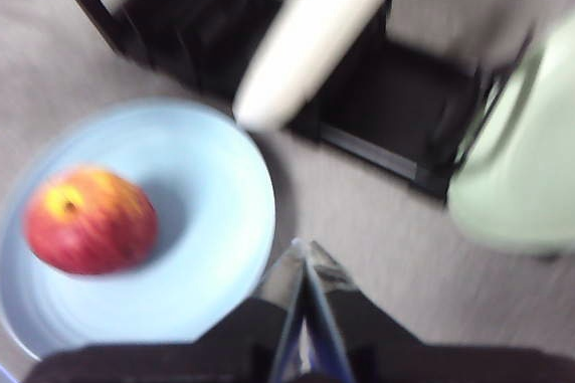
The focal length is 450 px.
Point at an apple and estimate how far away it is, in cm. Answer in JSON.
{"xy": [90, 220], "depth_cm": 26.6}
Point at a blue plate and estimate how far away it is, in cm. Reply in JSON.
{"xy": [202, 174], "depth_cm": 34.5}
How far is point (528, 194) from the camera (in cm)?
25.5
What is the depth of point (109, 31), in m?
0.384
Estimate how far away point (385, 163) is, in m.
0.318
